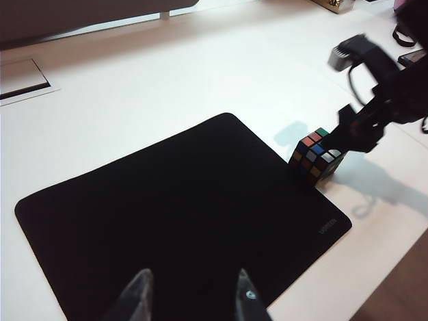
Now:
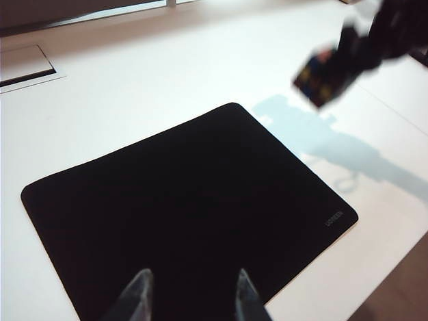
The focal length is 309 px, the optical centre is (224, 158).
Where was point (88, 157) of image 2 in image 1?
[85, 168]
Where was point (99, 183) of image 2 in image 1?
[94, 195]
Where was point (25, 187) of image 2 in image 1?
[19, 201]
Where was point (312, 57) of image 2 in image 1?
moved
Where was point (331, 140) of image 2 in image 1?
hidden
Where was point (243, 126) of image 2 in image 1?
[237, 135]
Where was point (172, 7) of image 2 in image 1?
[166, 20]
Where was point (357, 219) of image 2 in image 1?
[351, 226]
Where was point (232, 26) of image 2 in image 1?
[225, 37]
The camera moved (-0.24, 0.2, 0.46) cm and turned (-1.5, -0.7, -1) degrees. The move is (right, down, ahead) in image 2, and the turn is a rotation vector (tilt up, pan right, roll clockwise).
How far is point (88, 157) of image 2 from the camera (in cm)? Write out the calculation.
Same point in image 1: (85, 168)
Lens distortion: small
With the camera's turn undone = (85, 168) rotated by (1.5, 0.7, 1) degrees = (89, 157)
Parallax in x = 89 - 88 = 1 px, too small to triangulate
Estimated depth: about 43.8 cm
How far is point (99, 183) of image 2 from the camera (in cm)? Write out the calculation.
Same point in image 1: (94, 195)
Lens distortion: small
With the camera's turn undone = (94, 195) rotated by (1.5, 0.7, 1) degrees = (98, 184)
Parallax in x = 98 - 99 = -1 px, too small to triangulate
Estimated depth: about 41.2 cm
